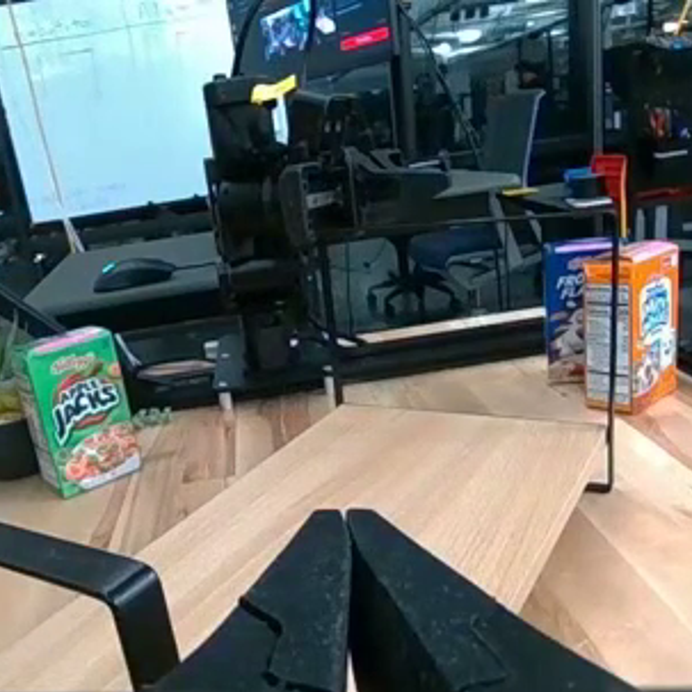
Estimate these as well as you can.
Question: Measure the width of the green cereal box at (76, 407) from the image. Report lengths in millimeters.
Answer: 79 mm, roughly.

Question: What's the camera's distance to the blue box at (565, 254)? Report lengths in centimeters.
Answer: Depth: 64.0 cm.

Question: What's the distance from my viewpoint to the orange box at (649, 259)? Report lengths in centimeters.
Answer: Looks like 56.1 cm.

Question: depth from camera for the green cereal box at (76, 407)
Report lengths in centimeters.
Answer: It's 59.3 cm away.

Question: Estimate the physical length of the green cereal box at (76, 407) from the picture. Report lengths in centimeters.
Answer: 12.7 cm or so.

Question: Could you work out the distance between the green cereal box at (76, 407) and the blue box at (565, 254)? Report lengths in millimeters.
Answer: My estimate is 433 mm.

